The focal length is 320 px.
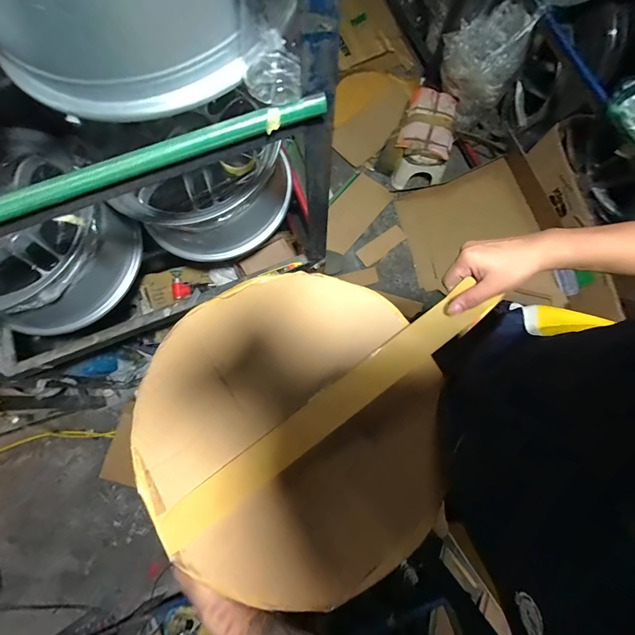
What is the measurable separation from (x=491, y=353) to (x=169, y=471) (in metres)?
0.444

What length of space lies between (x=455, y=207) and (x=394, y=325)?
54.39 inches

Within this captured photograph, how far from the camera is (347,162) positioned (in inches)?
71.93

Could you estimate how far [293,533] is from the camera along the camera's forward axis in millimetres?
397

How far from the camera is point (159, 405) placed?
44.0cm

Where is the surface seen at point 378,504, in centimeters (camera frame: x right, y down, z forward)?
(7.7, 23.8, 40.8)

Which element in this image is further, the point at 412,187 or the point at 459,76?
the point at 412,187

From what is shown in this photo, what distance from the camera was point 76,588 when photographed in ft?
4.482

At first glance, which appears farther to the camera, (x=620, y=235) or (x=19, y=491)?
(x=19, y=491)

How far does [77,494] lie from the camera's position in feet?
4.720

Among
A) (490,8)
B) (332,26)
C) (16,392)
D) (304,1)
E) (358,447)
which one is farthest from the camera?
(490,8)

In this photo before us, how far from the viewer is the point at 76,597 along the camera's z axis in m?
1.364

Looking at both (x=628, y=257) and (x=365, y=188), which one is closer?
(x=628, y=257)

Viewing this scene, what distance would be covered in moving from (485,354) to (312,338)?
0.229m

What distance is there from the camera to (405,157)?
1575 millimetres

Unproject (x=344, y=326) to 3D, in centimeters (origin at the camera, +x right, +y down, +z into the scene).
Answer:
(3.9, 1.3, 47.5)

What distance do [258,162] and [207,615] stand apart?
32.03 inches

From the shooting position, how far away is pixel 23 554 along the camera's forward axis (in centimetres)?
137.7

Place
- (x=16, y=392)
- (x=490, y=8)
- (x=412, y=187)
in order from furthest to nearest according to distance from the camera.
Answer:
(x=412, y=187) → (x=490, y=8) → (x=16, y=392)

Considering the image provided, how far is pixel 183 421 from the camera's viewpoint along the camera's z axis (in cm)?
44.2

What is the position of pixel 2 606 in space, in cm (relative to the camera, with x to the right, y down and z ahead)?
(-131.3, 120.8, 133.7)

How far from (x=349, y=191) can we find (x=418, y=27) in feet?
4.265

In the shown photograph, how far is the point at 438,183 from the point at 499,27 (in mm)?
594
